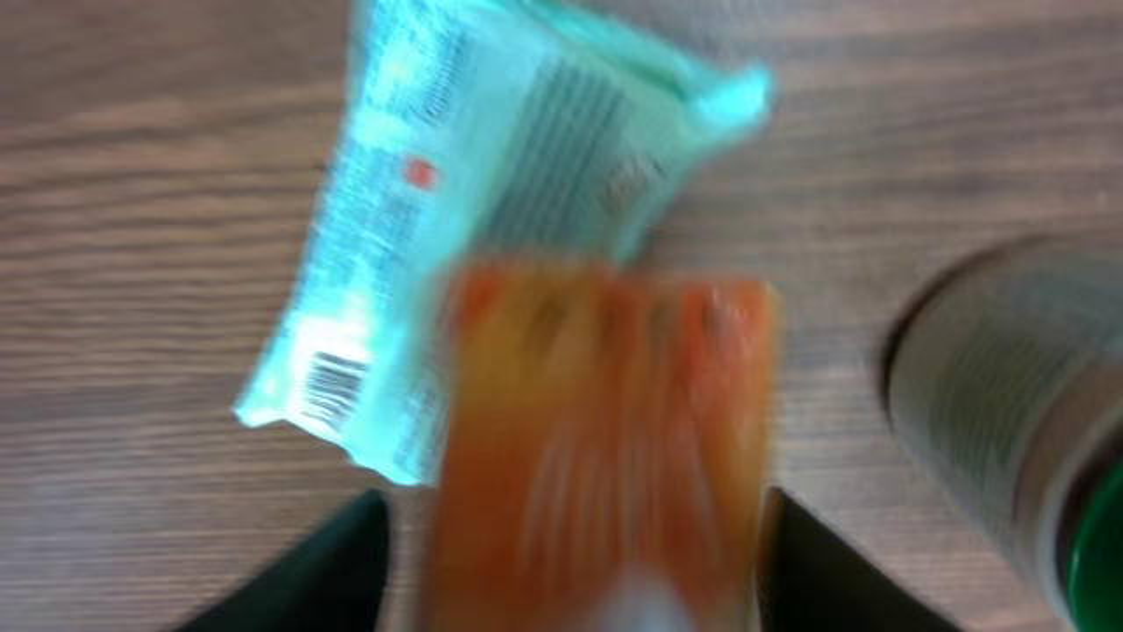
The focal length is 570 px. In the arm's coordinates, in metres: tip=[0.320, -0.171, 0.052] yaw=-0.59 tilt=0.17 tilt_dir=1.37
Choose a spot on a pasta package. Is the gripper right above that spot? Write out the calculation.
Pasta package: pixel (599, 517)
Going straight down, the gripper lands at: (557, 519)
Gap right in the image ≈ 0.007 m
Gap up in the image ≈ 0.015 m
Image right, in the arm's axes = (cos(yaw), sin(yaw)) = (cos(-0.59), sin(-0.59)) = (0.831, -0.556)
Image up, in the arm's axes = (-sin(yaw), cos(yaw)) = (0.556, 0.831)
Move = gap right × image right + gap up × image up = 0.007 × (0.831, -0.556) + 0.015 × (0.556, 0.831) = (0.014, 0.009) m
Target = tip + move = (0.320, -0.171) + (0.014, 0.009) = (0.334, -0.162) m
Length of the move = √(0.014² + 0.009²) = 0.017 m
Lined up (within 0.02 m)? 0.017 < 0.02, so yes
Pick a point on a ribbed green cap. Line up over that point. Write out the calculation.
Ribbed green cap: pixel (1097, 545)
Going straight down, the gripper lands at: (557, 519)
Gap right in the image ≈ 0.082 m
Gap up in the image ≈ 0.004 m
Image right, in the arm's axes = (cos(yaw), sin(yaw)) = (cos(-0.59), sin(-0.59)) = (0.831, -0.556)
Image up, in the arm's axes = (-sin(yaw), cos(yaw)) = (0.556, 0.831)
Move = gap right × image right + gap up × image up = 0.082 × (0.831, -0.556) + 0.004 × (0.556, 0.831) = (0.070, -0.042) m
Target = tip + move = (0.320, -0.171) + (0.070, -0.042) = (0.390, -0.213) m
Length of the move = √(0.070² + (-0.042)²) = 0.082 m
Already lined up (within 0.02 m)? 0.082 ≥ 0.02, so no
